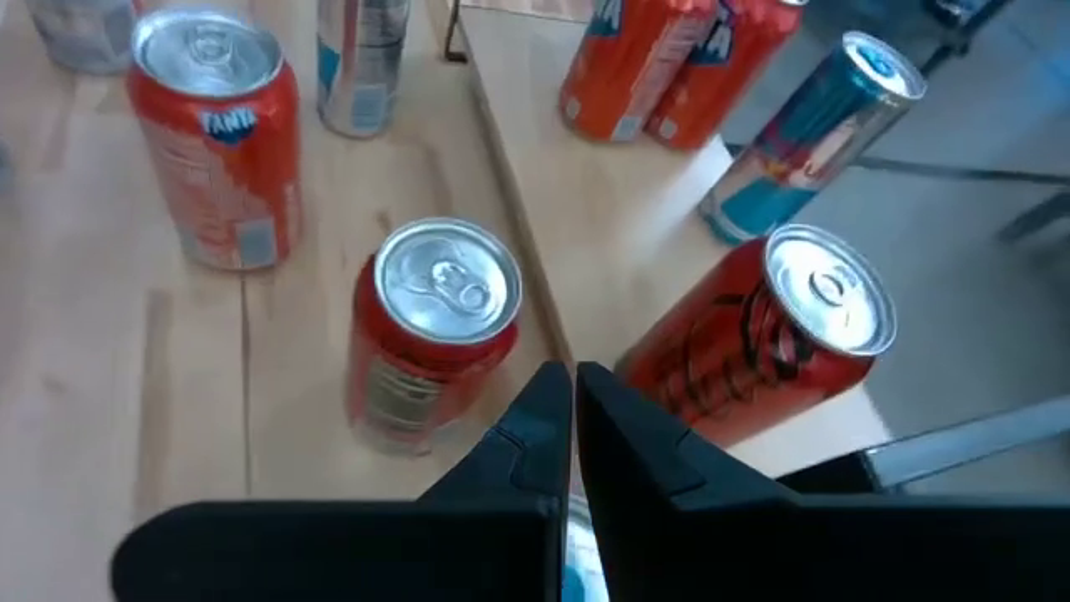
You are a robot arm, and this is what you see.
Would turning the camera left reduce the error in centring the blue can at (863, 86)? No.
If the gripper were lined up over the orange can at (644, 32) but meant to reach the blue can at (863, 86), which way should it shift in the image, left or right? Right.
Pulled directly away from the camera, would the red can at (771, 340) lead the way ahead of the orange can at (644, 32)? No.
Suppose both were swapped for identical balls at the same spots. Which ball would appear tinier, the blue can at (863, 86) or the red can at (771, 340)? The blue can.
